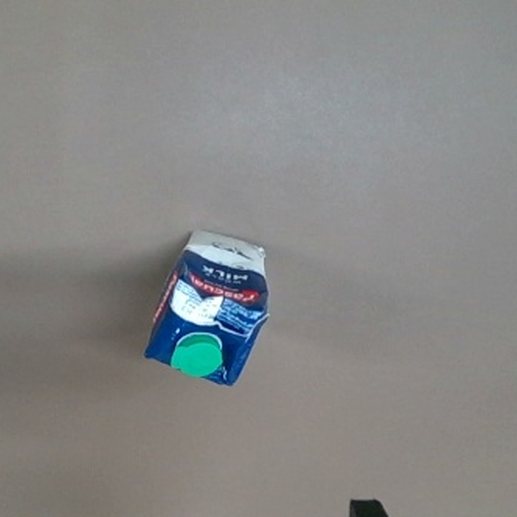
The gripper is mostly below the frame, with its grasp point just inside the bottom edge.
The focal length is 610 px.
Prompt: How far does the green cap sit from the gripper fingertips? Reply in plain English.
Response: The green cap lies roughly 24.8 centimetres from the fingertips.

